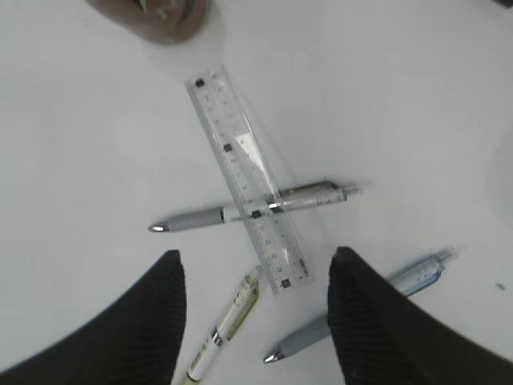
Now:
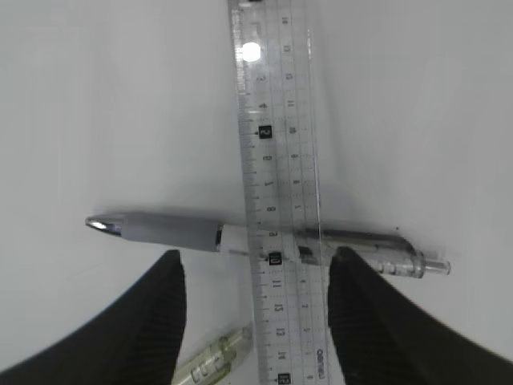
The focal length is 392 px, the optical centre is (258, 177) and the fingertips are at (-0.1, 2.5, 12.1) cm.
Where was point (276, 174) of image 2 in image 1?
[241, 167]
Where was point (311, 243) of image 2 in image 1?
[274, 199]
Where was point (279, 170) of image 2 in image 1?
[241, 165]
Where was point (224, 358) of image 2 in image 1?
[251, 286]
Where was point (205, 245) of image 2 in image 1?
[216, 220]
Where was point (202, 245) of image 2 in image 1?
[215, 221]
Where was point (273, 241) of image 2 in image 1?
[252, 204]
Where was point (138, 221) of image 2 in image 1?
[177, 220]
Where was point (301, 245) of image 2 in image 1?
[268, 202]
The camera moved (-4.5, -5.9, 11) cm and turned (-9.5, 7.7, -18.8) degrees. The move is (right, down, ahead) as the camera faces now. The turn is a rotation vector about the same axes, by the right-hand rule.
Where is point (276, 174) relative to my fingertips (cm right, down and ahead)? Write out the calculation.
Match in image 1: (241, 167)
Lens distortion: small
Without the rotation = (241, 167) rotated by (9.5, -7.7, 18.8) degrees = (203, 88)
Parallax in y = 88 − 174 = -86 px
Pixels from centre = 88 − 177 = -89 px
Depth = (focal length × move down − pixels from centre × move ahead) ÷ parallax = (392 × (-5.9) − (-89) × 11) ÷ (-86) = (-2312.8 − (-979)) ÷ (-86) = -1333.8 ÷ (-86) = 15.5 cm
Right of the camera = (x − centre x) × depth ÷ focal length = (276 − 258) × 15.5 ÷ 392 = 0.7 cm
Down from the camera = (y − centre y) × depth ÷ focal length = (174 − 177) × 15.5 ÷ 392 = -0.1 cm
From the fingertips = (right, down, depth) − fingertips = (0.7, -0.1, 15.5) − (-0.1, 2.5, 12.1) = (0.8, -2.6, 3.4) cm
Is that point where the fingertips would close? no
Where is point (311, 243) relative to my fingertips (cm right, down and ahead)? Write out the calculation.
Match in image 1: (274, 199)
Lens distortion: small
Without the rotation = (274, 199) rotated by (9.5, -7.7, 18.8) degrees = (225, 130)
Parallax in y = 130 − 243 = -113 px
Pixels from centre = 130 − 177 = -47 px
Depth = (focal length × move down − pixels from centre × move ahead) ÷ parallax = (392 × (-5.9) − (-47) × 11) ÷ (-113) = (-2312.8 − (-517)) ÷ (-113) = -1795.8 ÷ (-113) = 15.9 cm
Right of the camera = (x − centre x) × depth ÷ focal length = (311 − 258) × 15.9 ÷ 392 = 2.1 cm
Down from the camera = (y − centre y) × depth ÷ focal length = (243 − 177) × 15.9 ÷ 392 = 2.7 cm
From the fingertips = (right, down, depth) − fingertips = (2.1, 2.7, 15.9) − (-0.1, 2.5, 12.1) = (2.2, 0.2, 3.8) cm
Is that point where the fingertips would close? no
